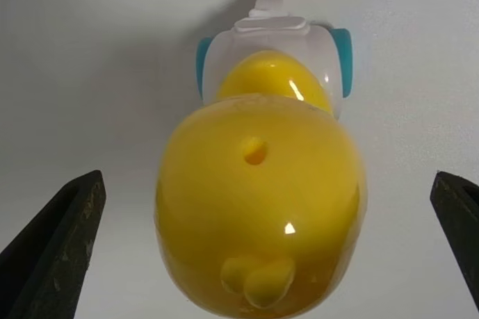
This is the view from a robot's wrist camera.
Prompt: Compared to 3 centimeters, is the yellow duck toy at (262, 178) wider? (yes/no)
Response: yes

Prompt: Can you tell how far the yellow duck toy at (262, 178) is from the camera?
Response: Approximately 80 millimeters.

